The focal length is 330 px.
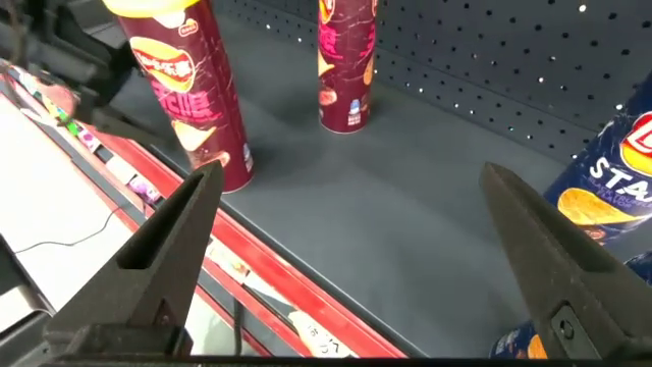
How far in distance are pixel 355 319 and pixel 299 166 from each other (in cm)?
17.7

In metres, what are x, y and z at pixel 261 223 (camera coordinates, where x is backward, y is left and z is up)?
(-0.337, 0.062, -0.041)

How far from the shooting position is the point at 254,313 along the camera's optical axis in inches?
27.83

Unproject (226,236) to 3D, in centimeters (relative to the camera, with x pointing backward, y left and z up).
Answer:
(-35.9, 10.3, -5.6)

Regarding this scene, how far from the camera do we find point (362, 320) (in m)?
0.28

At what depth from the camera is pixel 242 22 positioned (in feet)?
1.96

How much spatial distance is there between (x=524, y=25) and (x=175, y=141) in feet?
1.33

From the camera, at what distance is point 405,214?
1.121 ft

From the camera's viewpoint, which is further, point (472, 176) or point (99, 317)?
point (472, 176)

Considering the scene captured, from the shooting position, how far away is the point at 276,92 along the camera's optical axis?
1.545ft

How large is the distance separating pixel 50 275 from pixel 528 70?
1583 mm

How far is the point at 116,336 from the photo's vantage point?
2.37 inches

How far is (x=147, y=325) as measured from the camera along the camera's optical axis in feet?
0.21

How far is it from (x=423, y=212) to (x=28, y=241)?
5.124 ft

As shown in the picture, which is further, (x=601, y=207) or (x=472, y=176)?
(x=472, y=176)

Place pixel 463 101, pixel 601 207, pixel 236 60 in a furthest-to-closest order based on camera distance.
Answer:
pixel 236 60, pixel 463 101, pixel 601 207

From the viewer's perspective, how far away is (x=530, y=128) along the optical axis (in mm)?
387

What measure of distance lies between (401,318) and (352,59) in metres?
0.25

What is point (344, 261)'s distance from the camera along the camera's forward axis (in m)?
0.31

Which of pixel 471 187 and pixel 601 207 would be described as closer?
pixel 601 207

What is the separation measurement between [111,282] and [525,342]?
0.22m

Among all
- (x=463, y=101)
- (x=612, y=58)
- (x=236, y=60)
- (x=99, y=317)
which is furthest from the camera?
(x=236, y=60)

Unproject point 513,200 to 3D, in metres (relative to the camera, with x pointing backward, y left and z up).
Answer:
(-0.098, -0.056, -0.005)
